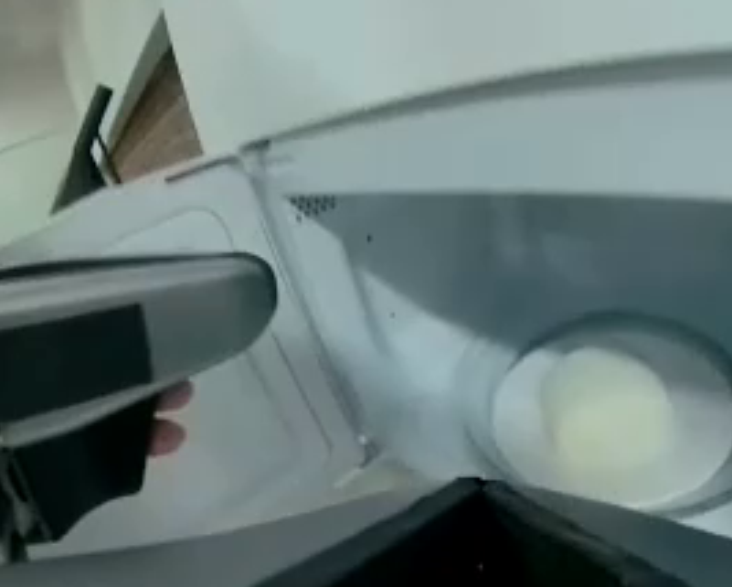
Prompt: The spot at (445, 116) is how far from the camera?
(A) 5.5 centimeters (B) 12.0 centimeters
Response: (B) 12.0 centimeters

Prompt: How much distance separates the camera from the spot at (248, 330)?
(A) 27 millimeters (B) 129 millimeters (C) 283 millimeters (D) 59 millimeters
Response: (B) 129 millimeters

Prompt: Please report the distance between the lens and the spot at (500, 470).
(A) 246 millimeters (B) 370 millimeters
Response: (A) 246 millimeters

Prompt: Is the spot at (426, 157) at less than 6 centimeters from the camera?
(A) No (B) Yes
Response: (A) No

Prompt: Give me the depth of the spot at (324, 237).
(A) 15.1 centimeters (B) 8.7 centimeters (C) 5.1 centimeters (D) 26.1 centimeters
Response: (D) 26.1 centimeters

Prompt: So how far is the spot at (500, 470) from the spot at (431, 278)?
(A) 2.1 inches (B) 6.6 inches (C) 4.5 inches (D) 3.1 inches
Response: (B) 6.6 inches

